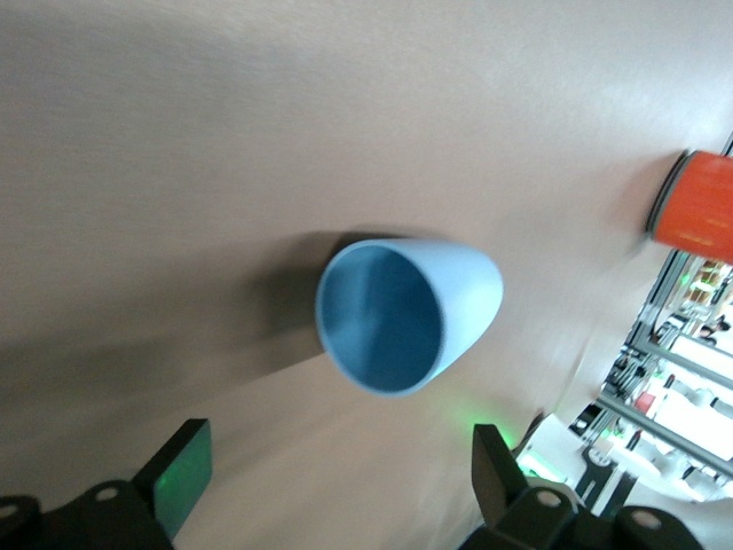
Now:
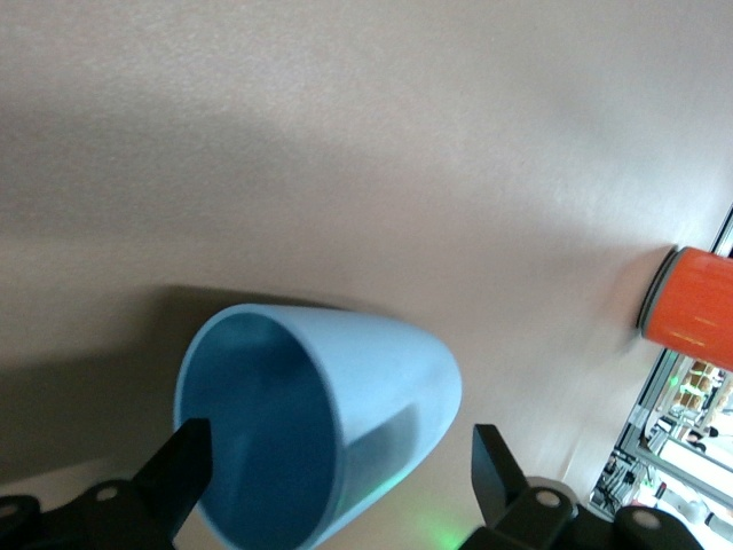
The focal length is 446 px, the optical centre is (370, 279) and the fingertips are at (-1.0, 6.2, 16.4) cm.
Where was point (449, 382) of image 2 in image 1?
[492, 288]
